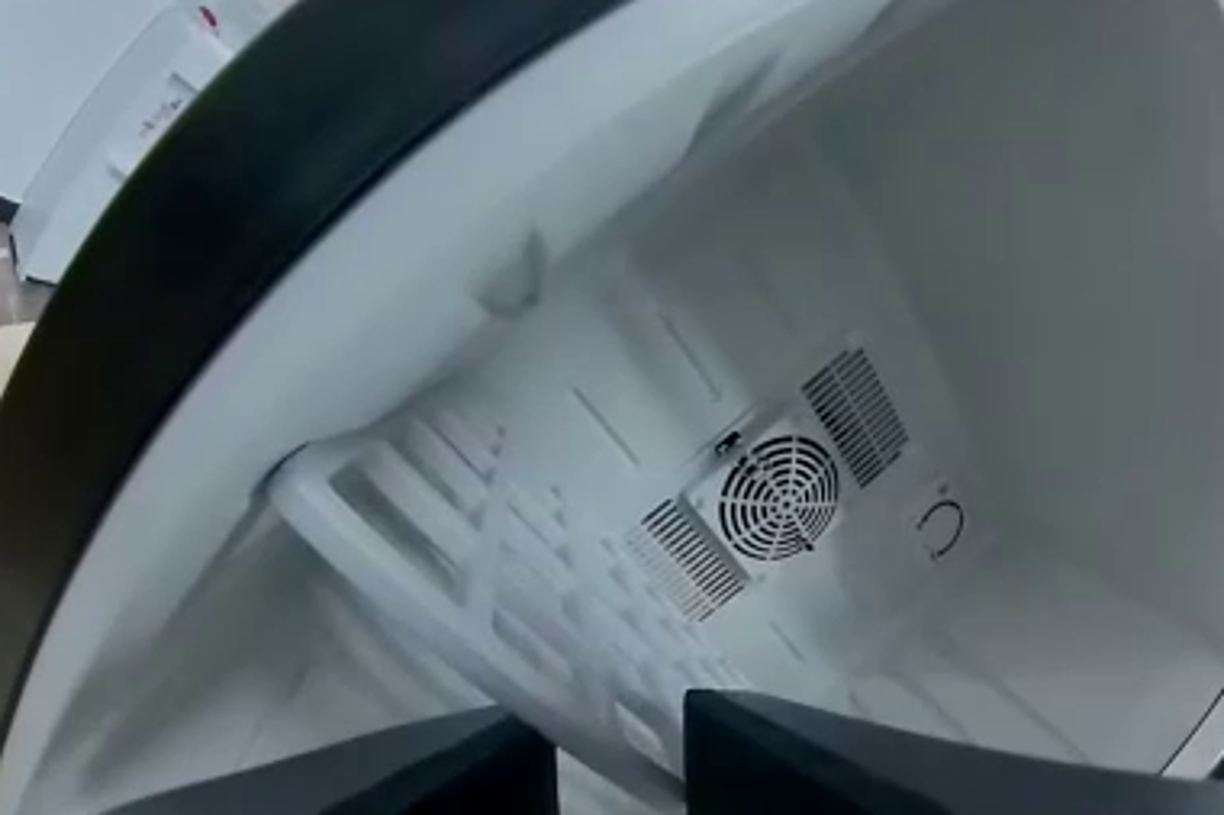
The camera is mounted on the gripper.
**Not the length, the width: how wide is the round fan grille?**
~8.6 centimetres

